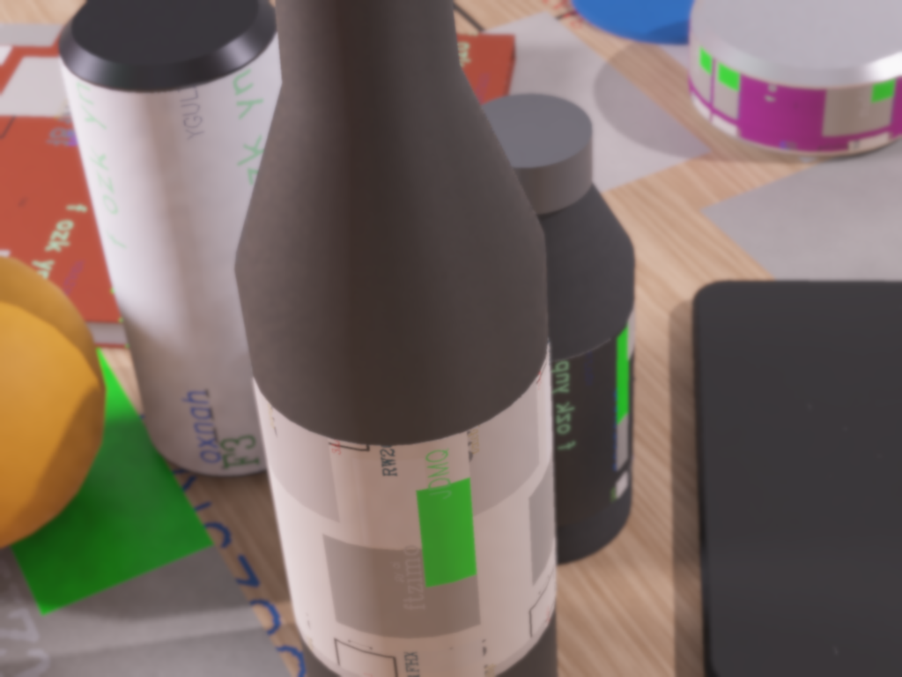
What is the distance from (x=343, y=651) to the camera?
1.226ft

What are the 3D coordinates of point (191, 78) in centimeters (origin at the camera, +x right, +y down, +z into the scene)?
(-6.0, -6.0, 39.9)

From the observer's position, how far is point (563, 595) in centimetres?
44.7

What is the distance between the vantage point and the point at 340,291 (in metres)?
0.309

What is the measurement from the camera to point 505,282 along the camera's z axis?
0.317 meters

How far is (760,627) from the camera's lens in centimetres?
42.5

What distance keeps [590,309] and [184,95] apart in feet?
0.347

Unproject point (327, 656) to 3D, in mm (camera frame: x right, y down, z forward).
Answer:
(-27, 69, 380)

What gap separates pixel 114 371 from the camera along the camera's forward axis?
523mm

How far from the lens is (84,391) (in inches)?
17.57

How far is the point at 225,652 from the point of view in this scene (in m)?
0.439

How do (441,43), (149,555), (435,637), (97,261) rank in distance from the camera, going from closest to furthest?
(441,43)
(435,637)
(149,555)
(97,261)

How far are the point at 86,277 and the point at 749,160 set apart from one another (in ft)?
0.729

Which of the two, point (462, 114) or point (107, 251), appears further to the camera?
point (107, 251)

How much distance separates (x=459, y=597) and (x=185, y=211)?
0.124 metres

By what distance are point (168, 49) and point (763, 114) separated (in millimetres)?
241

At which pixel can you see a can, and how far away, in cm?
[178, 203], 41.9 cm

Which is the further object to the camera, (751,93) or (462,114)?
(751,93)
